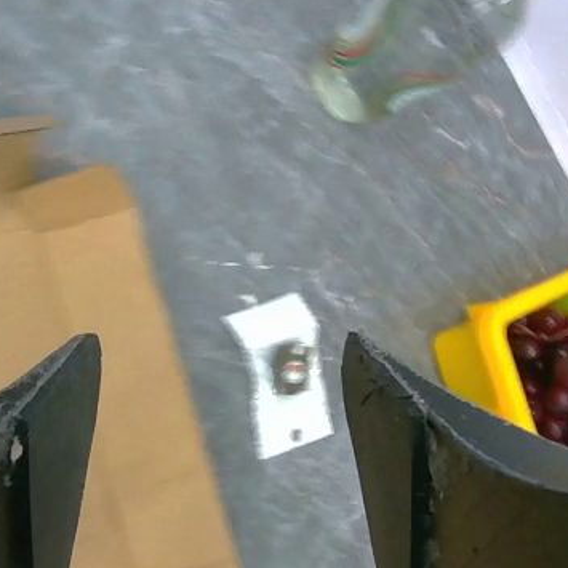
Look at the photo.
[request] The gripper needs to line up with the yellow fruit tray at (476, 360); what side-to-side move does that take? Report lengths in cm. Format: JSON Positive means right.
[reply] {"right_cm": 15.8}
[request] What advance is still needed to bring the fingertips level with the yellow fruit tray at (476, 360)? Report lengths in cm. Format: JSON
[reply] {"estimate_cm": 12.4}
